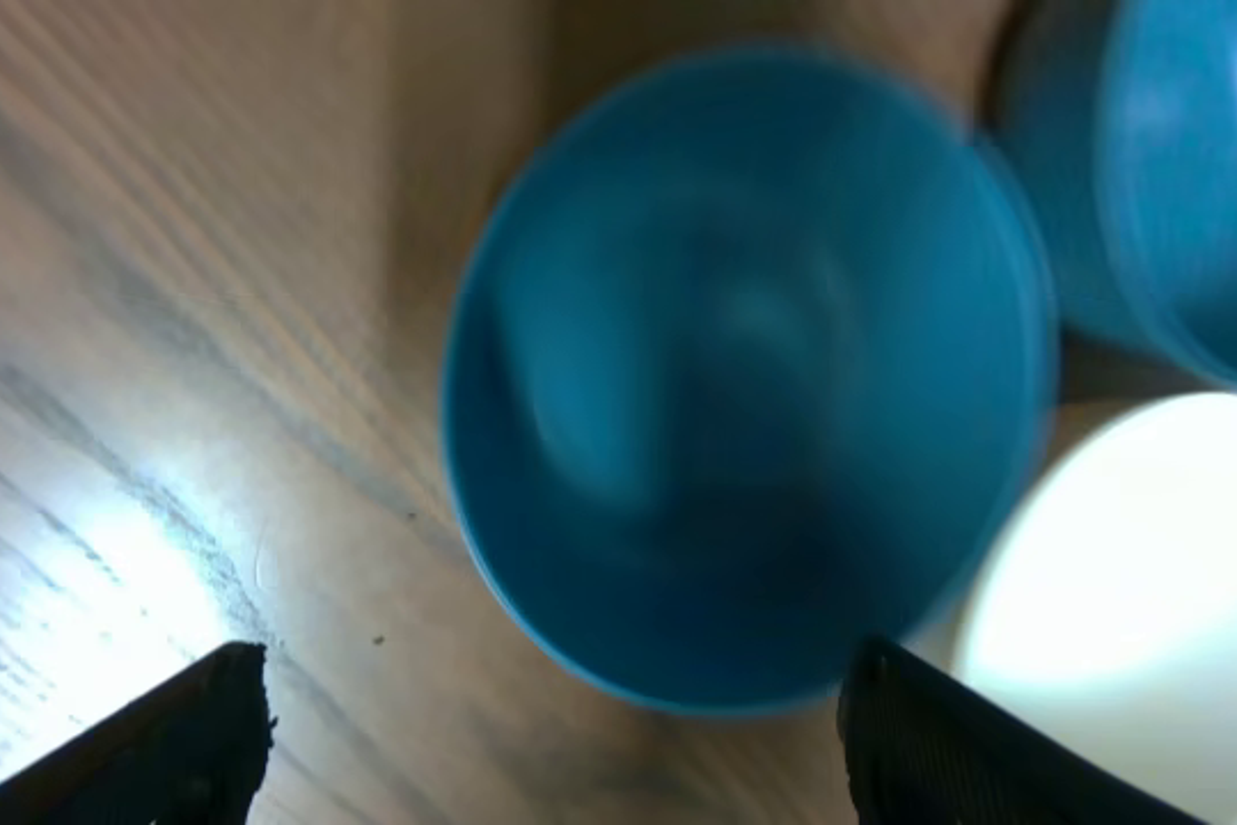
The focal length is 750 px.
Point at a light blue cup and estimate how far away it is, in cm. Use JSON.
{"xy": [750, 374], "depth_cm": 25.1}
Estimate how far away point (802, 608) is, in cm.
22.7
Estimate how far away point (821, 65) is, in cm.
17.8
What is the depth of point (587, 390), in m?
0.24
